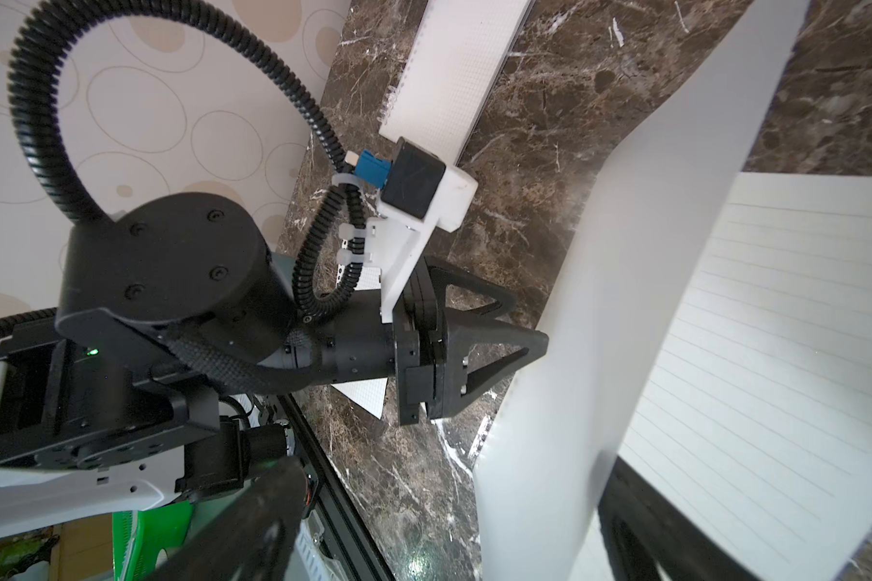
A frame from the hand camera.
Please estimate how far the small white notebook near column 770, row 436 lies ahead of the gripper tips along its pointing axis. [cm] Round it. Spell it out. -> Six centimetres.
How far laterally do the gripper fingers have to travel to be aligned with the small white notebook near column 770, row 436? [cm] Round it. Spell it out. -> Right eighteen centimetres.
